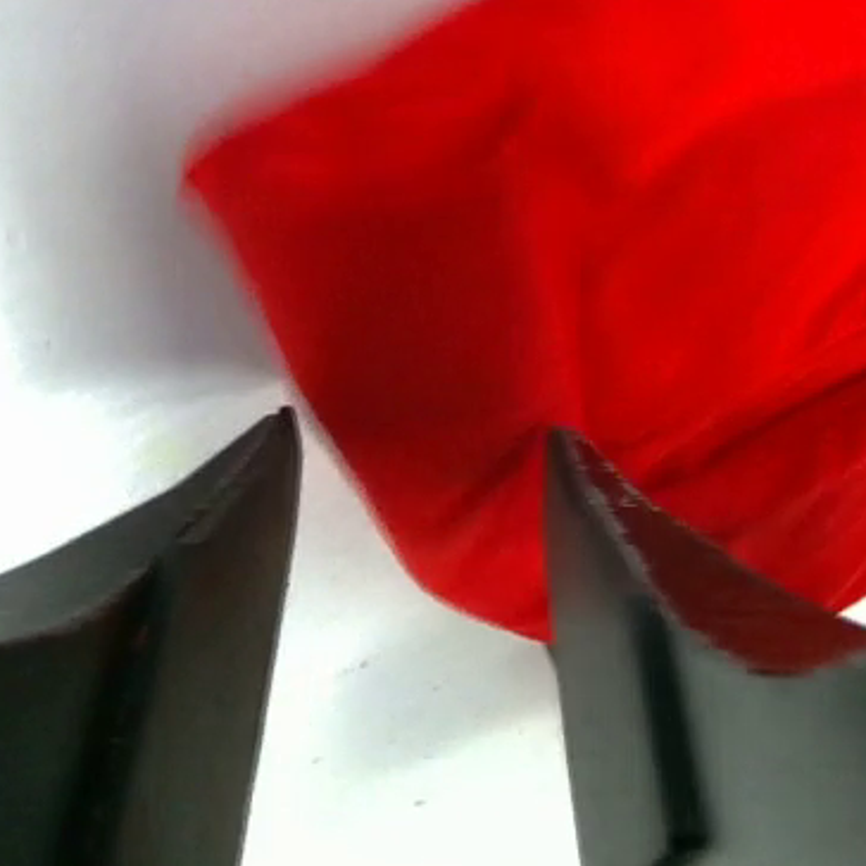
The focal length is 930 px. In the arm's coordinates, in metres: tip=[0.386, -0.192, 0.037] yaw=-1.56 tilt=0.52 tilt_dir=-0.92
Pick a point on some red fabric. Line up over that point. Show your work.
Red fabric: pixel (812, 193)
Where the gripper would land: (381, 380)
Gap right in the image ~ 0.088 m
Gap up in the image ~ 0.021 m
Image right, in the arm's axes = (cos(yaw), sin(yaw)) = (cos(-1.56), sin(-1.56)) = (0.011, -1.000)
Image up, in the arm's axes = (-sin(yaw), cos(yaw)) = (1.000, 0.011)
Move = gap right * image right + gap up * image up = 0.088 * (0.011, -1.000) + 0.021 * (1.000, 0.011) = (0.022, -0.088) m
New position = tip + move = (0.386, -0.192) + (0.022, -0.088) = (0.408, -0.280) m
Length of the move = sqrt(0.022**2 + (-0.088)**2) = 0.091 m
Lined up to begin with (within 0.02 m)? 0.091 >= 0.02, so no
